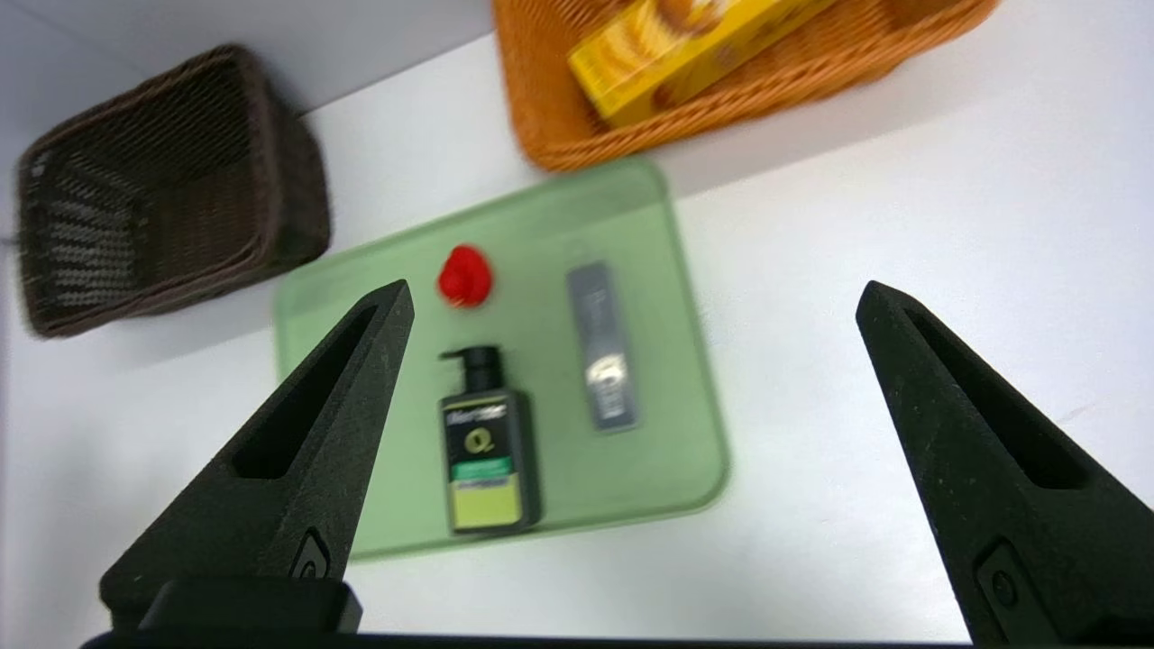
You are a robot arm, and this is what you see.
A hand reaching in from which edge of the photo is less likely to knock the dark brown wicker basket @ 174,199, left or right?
right
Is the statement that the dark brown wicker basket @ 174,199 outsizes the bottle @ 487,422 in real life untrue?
no
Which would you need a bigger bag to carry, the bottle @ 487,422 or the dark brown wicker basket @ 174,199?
the dark brown wicker basket
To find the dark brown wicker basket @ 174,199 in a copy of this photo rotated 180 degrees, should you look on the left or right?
right
